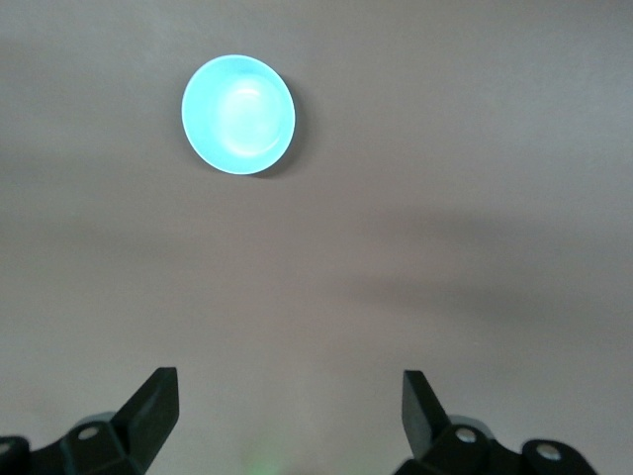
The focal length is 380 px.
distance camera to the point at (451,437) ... 103 millimeters
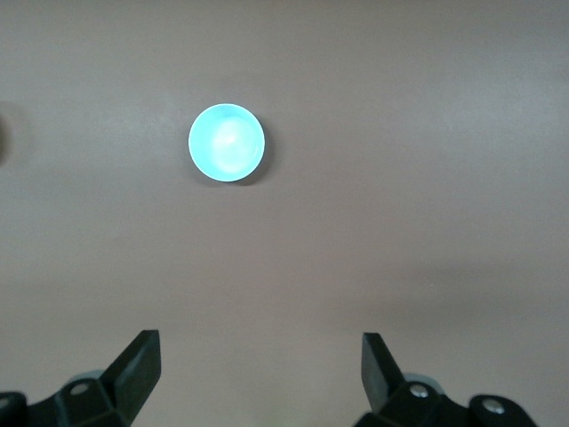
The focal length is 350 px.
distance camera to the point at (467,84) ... 549 millimeters
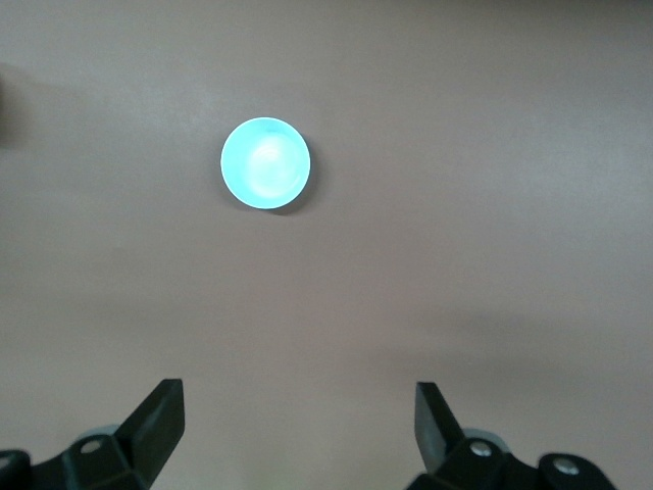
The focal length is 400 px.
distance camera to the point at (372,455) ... 613 millimeters
